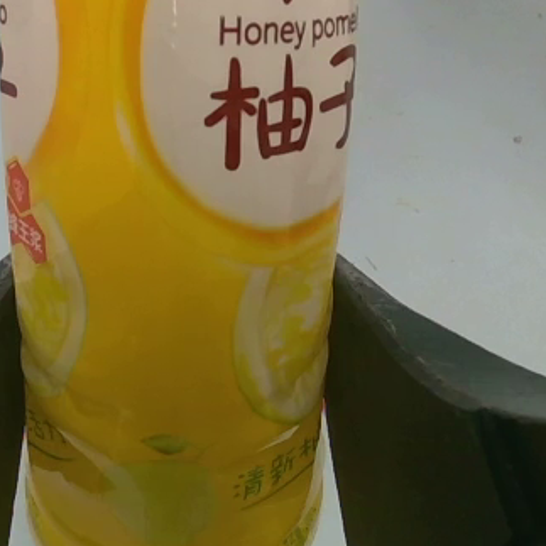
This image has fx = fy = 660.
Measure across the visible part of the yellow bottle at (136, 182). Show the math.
Actual span: about 5.0 cm
Opposite edges: (7, 182), (342, 182)
Apparent span = 342 - 7 = 335 px
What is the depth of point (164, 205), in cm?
8.9
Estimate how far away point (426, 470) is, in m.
0.078
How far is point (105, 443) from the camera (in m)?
0.104
